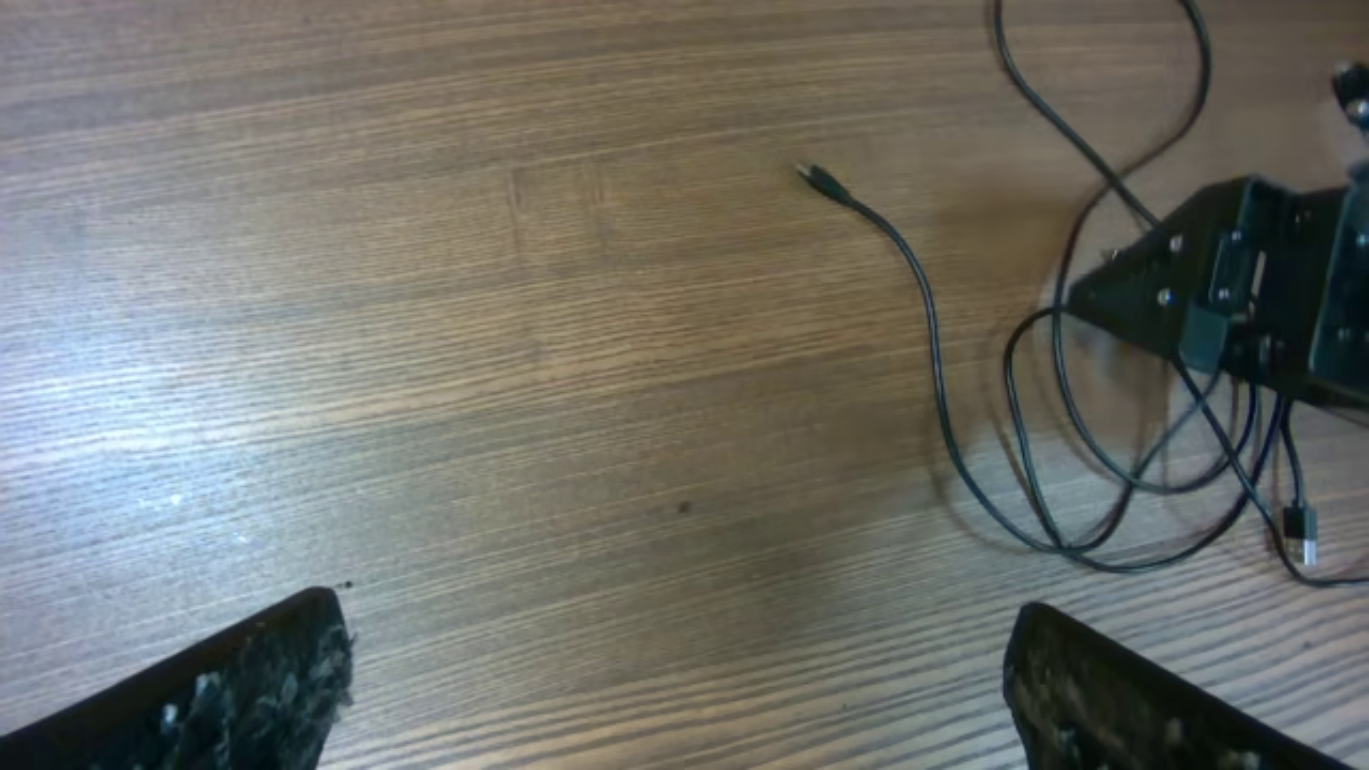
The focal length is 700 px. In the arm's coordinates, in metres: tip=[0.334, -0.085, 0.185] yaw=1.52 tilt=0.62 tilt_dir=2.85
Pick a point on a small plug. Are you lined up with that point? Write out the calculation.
Small plug: at (1299, 516)
Where the gripper would land, going straight down: (600, 533)
Error right in the image: about 0.359 m
Error up in the image: about 0.007 m
Image right, in the arm's axes = (cos(yaw), sin(yaw)) = (cos(1.52), sin(1.52)) = (0.051, 0.999)
Image up, in the arm's axes = (-sin(yaw), cos(yaw)) = (-0.999, 0.051)
Move = error right * image right + error up * image up = 0.359 * (0.051, 0.999) + 0.007 * (-0.999, 0.051) = (0.011, 0.359) m
Target = tip + move = (0.334, -0.085) + (0.011, 0.359) = (0.345, 0.274) m
Distance to move = sqrt(0.011^2 + 0.359^2) = 0.359 m
Lined up (within 0.02 m)? 0.359 >= 0.02, so no
